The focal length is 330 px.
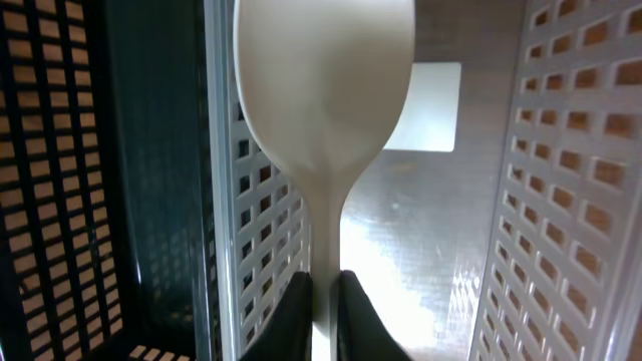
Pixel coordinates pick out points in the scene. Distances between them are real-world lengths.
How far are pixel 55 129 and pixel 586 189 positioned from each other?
0.241 m

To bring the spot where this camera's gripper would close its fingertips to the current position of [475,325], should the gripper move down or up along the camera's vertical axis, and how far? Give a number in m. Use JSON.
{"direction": "down", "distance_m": 0.051}

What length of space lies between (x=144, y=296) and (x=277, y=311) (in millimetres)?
223

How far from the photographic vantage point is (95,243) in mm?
205

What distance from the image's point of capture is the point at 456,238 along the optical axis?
18.2 cm

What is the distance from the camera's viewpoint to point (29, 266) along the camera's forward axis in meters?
0.171

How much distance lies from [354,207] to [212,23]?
0.125 metres

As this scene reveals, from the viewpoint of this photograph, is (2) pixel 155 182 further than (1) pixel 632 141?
Yes

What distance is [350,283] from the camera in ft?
0.269

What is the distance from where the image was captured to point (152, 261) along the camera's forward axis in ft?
0.777

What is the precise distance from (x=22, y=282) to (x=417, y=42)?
240 mm

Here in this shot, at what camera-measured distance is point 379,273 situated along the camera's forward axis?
0.200 metres

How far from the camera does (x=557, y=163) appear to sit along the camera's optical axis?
0.117 m

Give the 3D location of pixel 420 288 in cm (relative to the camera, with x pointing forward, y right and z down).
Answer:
(19.5, 6.2, 6.6)

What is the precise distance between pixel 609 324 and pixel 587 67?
0.078m

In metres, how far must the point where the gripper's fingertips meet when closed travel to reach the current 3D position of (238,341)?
0.058

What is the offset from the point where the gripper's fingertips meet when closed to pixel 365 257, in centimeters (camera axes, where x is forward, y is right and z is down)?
(10.5, 2.9, 1.3)

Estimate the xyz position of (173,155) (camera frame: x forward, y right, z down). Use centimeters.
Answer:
(21.4, -9.6, -1.5)

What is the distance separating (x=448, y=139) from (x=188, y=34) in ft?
0.536

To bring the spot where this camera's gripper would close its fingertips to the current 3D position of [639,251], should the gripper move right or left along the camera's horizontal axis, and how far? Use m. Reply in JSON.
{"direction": "right", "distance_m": 0.082}

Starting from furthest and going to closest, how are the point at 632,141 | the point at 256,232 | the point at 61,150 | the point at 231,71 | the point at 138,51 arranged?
the point at 138,51
the point at 61,150
the point at 256,232
the point at 231,71
the point at 632,141

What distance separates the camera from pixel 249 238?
0.134 m

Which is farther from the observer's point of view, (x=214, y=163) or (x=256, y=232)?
(x=256, y=232)

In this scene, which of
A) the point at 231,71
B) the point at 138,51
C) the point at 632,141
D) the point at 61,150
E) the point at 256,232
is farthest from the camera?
the point at 138,51

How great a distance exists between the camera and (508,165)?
161 mm

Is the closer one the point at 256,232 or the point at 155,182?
the point at 256,232

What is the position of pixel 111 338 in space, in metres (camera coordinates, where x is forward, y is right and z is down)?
(0.223, -0.143, 0.110)
